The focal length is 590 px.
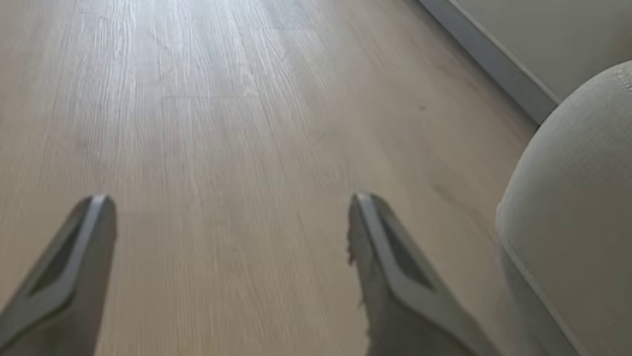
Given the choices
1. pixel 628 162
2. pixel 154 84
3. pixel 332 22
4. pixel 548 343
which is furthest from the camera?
pixel 332 22

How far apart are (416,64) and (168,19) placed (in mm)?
570

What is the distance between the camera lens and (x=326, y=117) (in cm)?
107.6

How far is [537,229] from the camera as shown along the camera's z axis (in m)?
0.642

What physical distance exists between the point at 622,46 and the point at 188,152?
0.661 m

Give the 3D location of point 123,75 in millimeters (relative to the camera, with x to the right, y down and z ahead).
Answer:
(-376, -199, 1096)

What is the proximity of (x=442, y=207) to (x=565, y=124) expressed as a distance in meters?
0.325

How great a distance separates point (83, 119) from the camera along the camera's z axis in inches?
37.91

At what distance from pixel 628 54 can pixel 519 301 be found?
1.358 feet

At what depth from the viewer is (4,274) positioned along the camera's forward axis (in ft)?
2.248

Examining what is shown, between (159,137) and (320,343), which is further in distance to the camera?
(159,137)

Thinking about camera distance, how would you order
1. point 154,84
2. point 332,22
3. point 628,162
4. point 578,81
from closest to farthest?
point 628,162, point 578,81, point 154,84, point 332,22

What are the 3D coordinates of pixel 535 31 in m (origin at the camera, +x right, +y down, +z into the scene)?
(0.374, -0.253, 1.043)

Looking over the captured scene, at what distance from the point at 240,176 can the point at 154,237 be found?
0.182 meters

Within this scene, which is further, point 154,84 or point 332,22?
point 332,22

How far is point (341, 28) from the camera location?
4.564 ft

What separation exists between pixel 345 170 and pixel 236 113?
0.230m

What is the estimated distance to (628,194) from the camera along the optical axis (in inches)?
21.23

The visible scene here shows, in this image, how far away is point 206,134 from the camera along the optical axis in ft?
3.215

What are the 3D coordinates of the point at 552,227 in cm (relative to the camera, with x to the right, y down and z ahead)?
(23.4, 4.9, 62.2)

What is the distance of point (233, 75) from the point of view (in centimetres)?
115.3

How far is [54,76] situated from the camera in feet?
3.462
